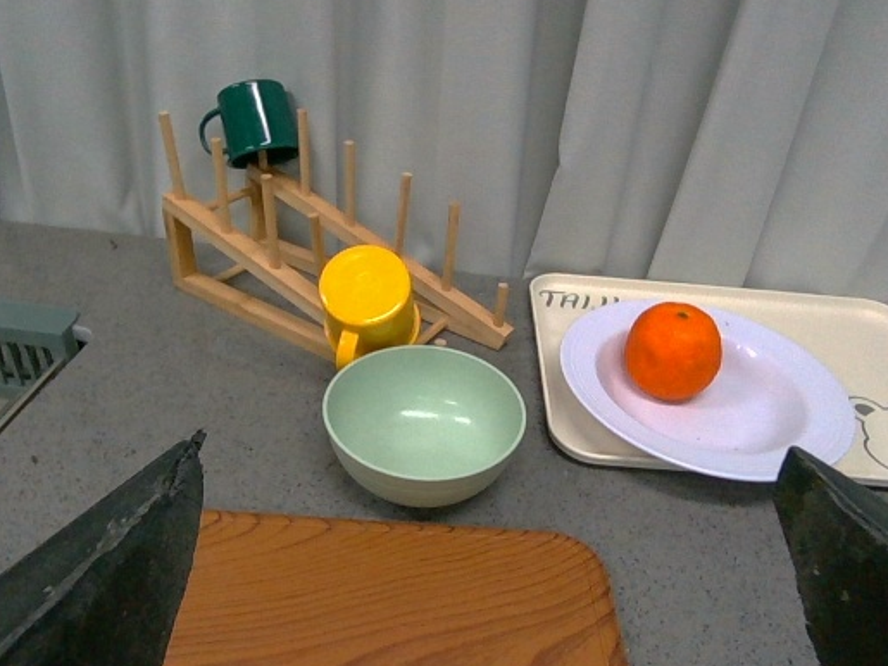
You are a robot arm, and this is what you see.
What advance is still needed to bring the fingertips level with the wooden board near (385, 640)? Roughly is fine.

Around 0.16 meters forward.

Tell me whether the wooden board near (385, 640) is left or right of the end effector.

Left, no doubt.

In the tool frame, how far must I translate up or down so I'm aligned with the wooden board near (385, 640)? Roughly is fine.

It's 0.26 meters down in the gripper's frame.

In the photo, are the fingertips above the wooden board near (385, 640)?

Yes.

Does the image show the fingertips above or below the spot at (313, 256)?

In the image, the fingertips are below the spot at (313, 256).

